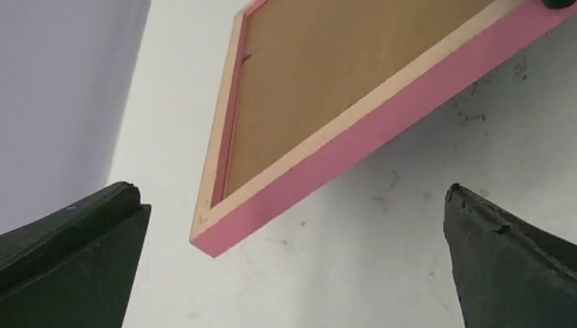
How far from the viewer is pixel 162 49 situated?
2.122ft

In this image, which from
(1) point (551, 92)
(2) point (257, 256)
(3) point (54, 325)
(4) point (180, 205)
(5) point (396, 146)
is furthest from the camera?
(4) point (180, 205)

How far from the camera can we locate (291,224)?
0.495m

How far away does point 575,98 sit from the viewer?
14.52 inches

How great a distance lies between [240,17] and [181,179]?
0.659ft

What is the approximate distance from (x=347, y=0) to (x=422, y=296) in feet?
0.780

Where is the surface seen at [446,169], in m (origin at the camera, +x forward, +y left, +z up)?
(0.417, -0.130, -0.005)

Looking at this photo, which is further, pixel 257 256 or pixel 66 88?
pixel 66 88

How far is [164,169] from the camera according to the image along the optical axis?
606mm

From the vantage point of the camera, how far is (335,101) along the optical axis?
26.3cm

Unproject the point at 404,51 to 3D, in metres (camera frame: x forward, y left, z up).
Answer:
(0.252, -0.058, 0.056)

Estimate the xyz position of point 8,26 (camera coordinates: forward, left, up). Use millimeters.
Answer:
(573, 312, 154)

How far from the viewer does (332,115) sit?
25.5cm

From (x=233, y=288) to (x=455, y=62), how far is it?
1.203ft

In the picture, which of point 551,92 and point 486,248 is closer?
point 486,248

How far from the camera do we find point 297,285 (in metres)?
0.479

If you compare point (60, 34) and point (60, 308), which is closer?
point (60, 308)

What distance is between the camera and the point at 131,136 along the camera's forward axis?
2.132ft

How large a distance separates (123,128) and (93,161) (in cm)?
6.5

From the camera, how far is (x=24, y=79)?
0.595 meters

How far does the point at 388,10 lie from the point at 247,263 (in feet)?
1.015

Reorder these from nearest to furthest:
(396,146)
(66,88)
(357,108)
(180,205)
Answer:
(357,108) < (396,146) < (180,205) < (66,88)

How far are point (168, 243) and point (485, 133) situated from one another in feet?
1.183
